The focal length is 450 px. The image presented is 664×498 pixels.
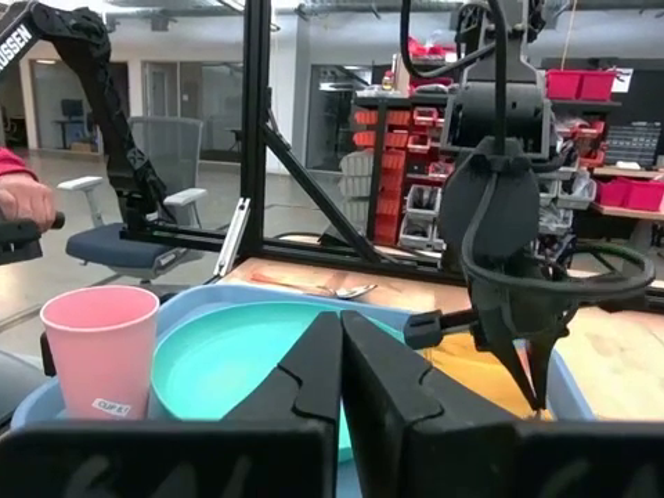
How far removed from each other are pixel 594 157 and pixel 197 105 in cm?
383.2

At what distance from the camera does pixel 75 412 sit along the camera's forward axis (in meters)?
0.309

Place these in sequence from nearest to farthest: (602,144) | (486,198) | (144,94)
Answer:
(486,198) → (602,144) → (144,94)

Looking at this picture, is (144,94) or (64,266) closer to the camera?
(64,266)

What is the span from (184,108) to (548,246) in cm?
390.2

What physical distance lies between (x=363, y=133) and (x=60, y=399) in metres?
2.359

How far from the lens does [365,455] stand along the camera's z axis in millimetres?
82

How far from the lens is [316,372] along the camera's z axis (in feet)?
0.238

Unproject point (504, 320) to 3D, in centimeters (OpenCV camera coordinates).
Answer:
(12.7, 5.3, 34.5)

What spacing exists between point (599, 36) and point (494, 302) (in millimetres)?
4615

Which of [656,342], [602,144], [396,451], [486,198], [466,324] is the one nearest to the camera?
[396,451]

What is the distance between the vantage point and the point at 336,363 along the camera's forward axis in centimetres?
7.7

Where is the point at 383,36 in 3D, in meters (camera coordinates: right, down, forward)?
(0.515, -2.155, 4.609)

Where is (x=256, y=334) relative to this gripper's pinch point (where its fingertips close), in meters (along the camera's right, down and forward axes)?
(-0.083, 0.074, 0.373)

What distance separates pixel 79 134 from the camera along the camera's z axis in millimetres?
4461

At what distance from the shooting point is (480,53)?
0.385 m

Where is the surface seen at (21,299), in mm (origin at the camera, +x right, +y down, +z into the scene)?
(-1667, 271, 2255)

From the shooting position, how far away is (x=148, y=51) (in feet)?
14.845

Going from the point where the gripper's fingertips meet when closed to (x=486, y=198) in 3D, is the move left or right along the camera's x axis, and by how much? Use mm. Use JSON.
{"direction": "right", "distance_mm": 99}

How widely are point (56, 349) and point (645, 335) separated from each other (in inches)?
26.32

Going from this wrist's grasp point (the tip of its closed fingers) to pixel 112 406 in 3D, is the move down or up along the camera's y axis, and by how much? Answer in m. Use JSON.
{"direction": "down", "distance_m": 0.094}

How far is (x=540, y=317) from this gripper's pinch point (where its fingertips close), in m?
0.269

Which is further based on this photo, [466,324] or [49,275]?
[49,275]

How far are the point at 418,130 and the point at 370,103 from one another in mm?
298

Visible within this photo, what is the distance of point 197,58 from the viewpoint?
4.544 meters

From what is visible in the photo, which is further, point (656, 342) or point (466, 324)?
point (656, 342)

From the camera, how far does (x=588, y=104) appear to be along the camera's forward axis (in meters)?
1.904
